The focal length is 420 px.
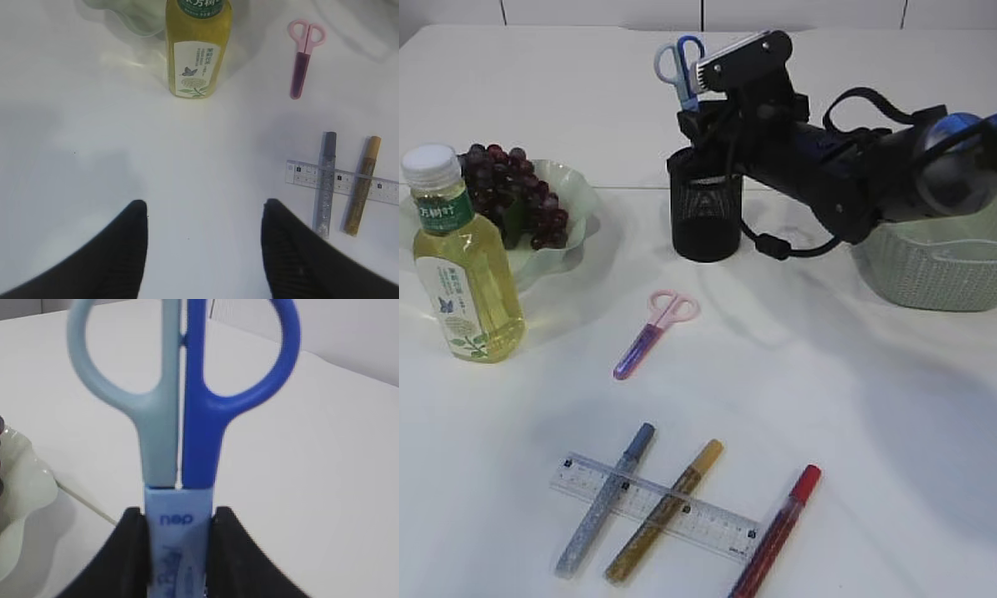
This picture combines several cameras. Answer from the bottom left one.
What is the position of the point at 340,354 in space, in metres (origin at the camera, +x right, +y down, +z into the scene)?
(0.267, -0.178, 0.817)

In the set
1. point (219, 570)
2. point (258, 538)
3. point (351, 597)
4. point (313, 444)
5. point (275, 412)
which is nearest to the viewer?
point (219, 570)

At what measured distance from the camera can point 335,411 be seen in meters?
0.62

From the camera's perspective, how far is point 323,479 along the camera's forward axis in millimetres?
461

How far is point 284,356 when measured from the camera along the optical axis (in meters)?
0.10

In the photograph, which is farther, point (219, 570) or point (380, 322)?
point (380, 322)

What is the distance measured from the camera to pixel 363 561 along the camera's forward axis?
1.202 feet

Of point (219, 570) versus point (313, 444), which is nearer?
point (219, 570)

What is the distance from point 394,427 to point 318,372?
0.19m

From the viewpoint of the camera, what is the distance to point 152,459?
10.4 centimetres

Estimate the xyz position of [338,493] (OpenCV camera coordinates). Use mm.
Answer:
(141, 46, 444)

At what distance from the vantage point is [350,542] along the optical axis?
38.4cm

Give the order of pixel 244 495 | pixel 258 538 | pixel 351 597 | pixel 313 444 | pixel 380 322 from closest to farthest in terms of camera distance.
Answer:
pixel 351 597 < pixel 258 538 < pixel 244 495 < pixel 313 444 < pixel 380 322

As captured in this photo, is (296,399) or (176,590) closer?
(176,590)

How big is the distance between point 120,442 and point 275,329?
53.7 cm

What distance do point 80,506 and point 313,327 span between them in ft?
2.08

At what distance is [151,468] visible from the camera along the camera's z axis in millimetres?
105

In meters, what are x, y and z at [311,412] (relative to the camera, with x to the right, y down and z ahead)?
(0.156, -0.050, 0.598)

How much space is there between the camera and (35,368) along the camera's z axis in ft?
1.83

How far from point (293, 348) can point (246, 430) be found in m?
0.42

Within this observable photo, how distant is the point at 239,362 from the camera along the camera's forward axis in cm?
71.9

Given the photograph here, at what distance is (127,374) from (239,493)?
0.27 metres

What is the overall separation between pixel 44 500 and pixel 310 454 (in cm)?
32.1
